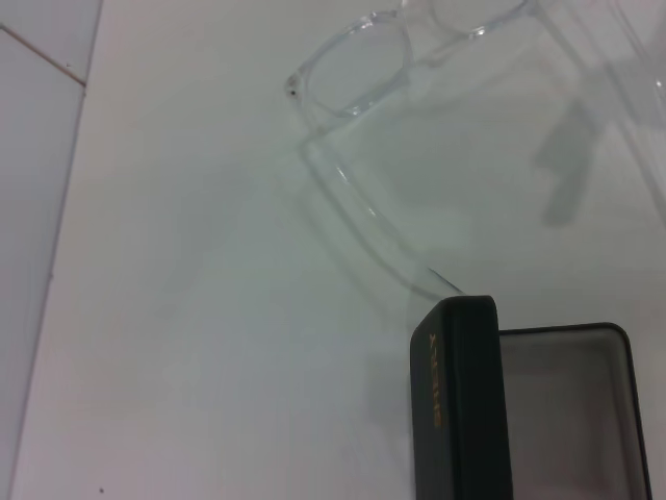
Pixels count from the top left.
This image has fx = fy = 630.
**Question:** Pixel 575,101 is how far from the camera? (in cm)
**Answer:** 30.8 centimeters

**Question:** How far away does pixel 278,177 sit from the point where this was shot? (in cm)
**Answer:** 37.3 centimeters

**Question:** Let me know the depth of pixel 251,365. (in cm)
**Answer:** 34.1 centimeters

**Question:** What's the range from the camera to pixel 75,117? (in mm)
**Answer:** 452 millimeters

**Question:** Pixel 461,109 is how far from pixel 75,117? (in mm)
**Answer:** 275 millimeters

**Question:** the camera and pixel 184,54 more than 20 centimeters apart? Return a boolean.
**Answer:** true

